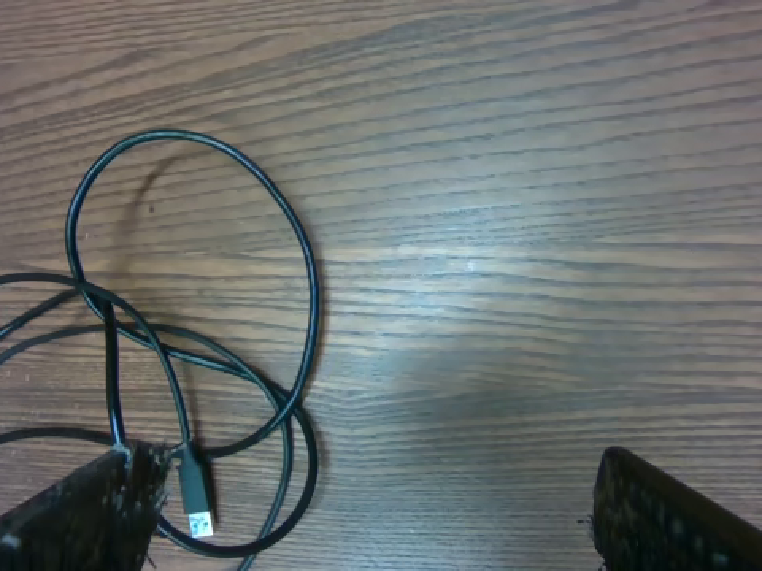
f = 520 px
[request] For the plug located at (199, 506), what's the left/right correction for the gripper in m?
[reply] 0.10 metres to the left.
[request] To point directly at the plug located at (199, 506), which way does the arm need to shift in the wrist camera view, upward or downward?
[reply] Shift down, then it points at the plug located at (199, 506).
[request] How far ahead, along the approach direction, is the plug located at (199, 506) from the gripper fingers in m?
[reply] Around 0.12 metres to go.
